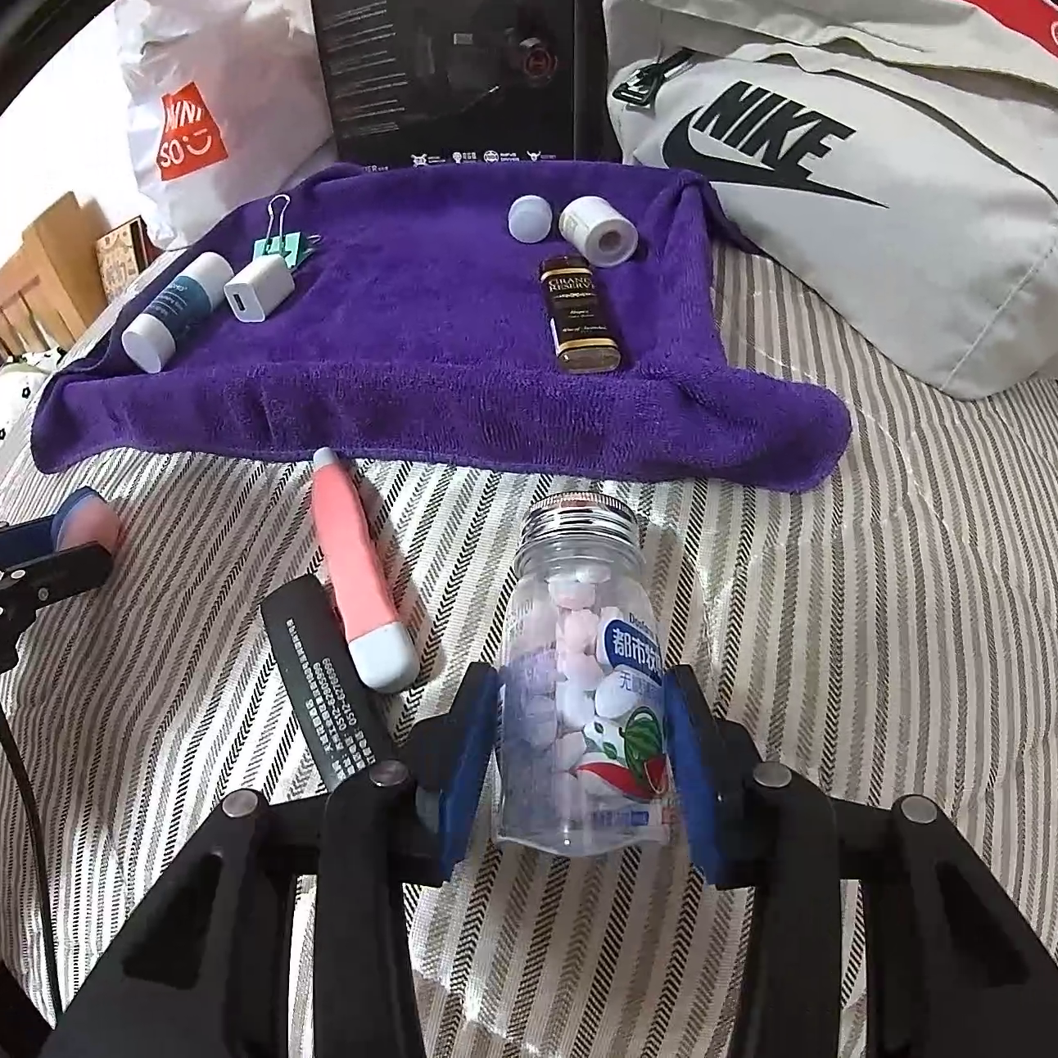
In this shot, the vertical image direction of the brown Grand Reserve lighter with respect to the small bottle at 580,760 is up.
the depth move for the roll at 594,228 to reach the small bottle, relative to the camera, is closer
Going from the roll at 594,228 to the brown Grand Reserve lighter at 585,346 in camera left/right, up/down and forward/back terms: 5 mm to the left, 74 mm down and 26 mm back.
